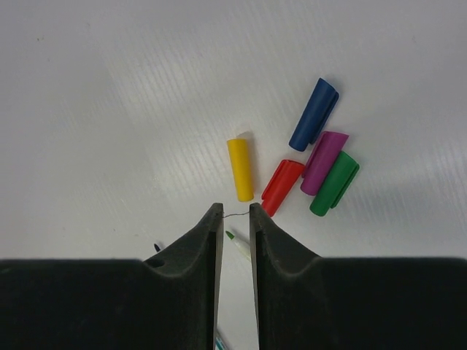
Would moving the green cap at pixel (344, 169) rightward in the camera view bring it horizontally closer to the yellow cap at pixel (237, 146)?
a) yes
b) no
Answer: b
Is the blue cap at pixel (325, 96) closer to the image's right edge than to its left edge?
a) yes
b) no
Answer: a
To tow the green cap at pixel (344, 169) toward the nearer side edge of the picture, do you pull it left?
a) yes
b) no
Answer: b
